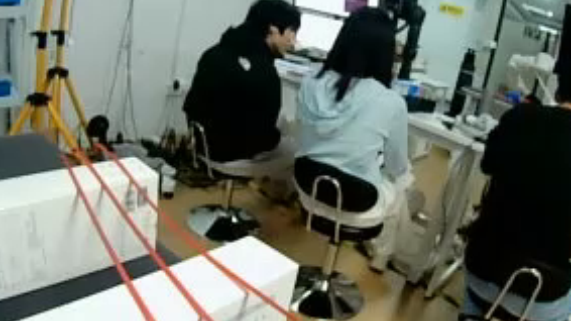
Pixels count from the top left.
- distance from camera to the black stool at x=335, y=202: 140.3 cm.
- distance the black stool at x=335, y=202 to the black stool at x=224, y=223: 87.9 cm.
